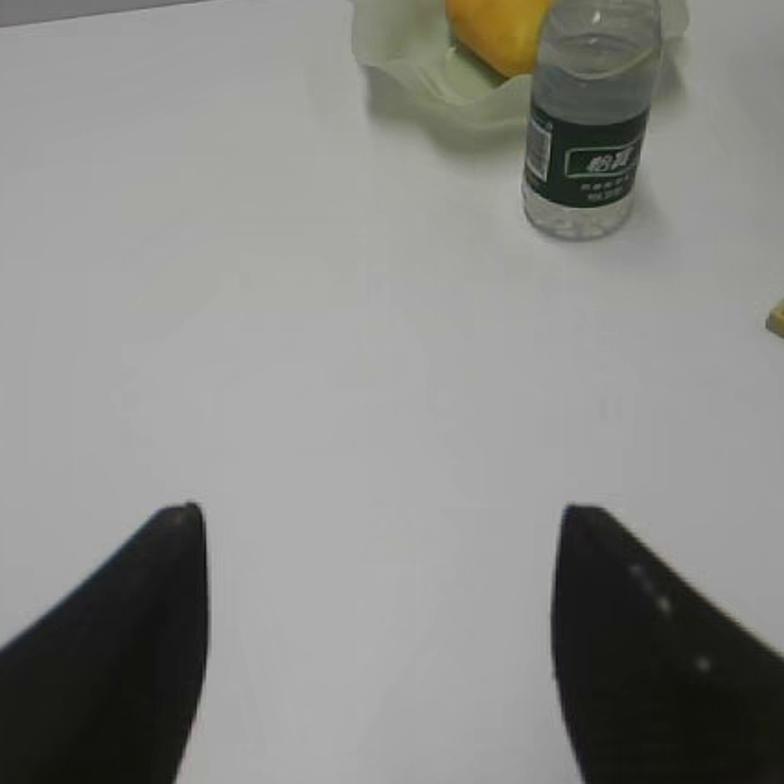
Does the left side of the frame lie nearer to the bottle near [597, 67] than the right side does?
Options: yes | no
no
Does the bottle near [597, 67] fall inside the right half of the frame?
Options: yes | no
yes
